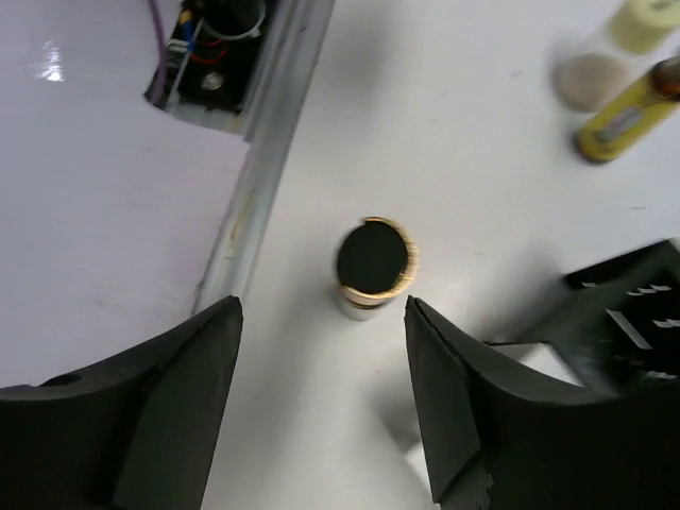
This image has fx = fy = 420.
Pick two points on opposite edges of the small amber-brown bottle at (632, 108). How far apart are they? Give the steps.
Actual span ≈ 3.9 cm
Edge pixels: (621, 94), (650, 130)
Span in pixels = √((650 - 621)² + (130 - 94)²) = 46 px
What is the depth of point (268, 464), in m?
0.350
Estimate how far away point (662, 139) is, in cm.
40.5
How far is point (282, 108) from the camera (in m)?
0.428
